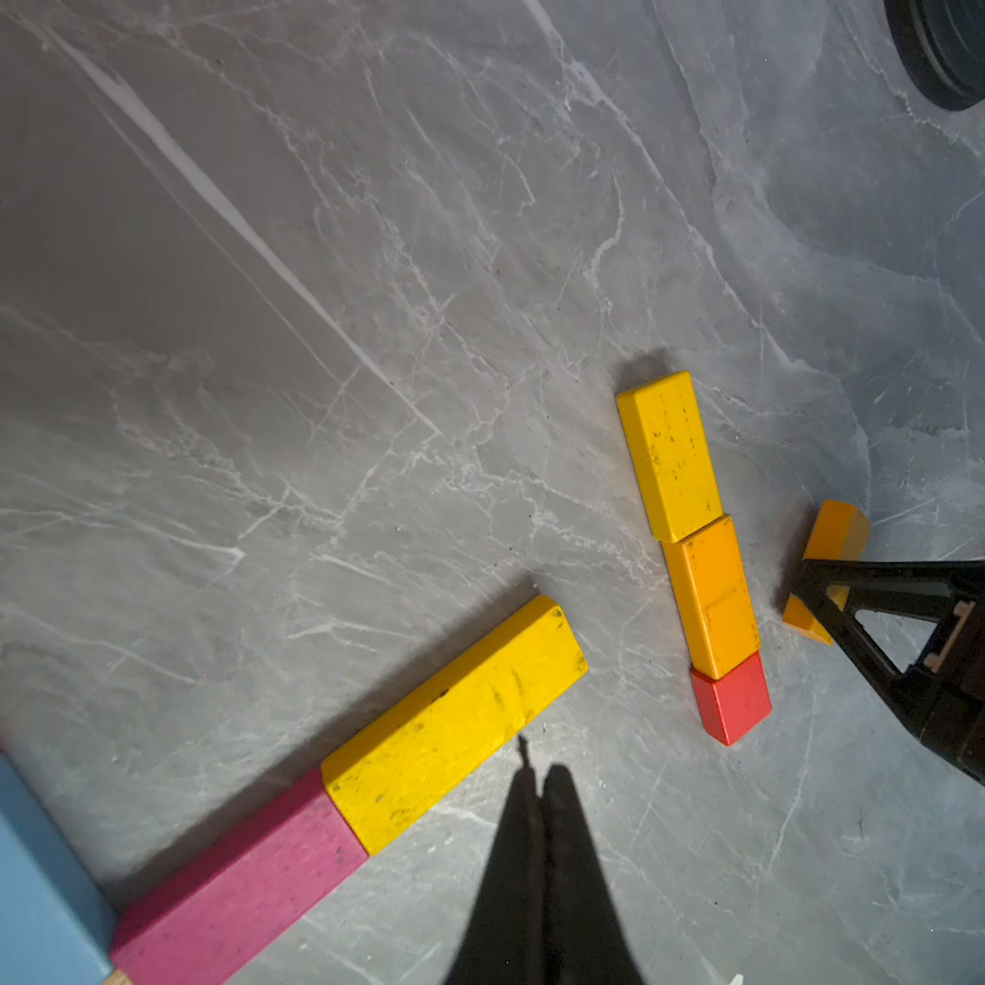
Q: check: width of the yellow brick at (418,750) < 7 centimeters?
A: Yes
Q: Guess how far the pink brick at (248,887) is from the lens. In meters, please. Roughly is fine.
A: 0.16 meters
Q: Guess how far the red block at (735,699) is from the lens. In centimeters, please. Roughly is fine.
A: 24 centimeters
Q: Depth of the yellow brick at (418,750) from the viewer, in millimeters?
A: 179 millimeters
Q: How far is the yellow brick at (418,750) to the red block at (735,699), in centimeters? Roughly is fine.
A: 14 centimeters
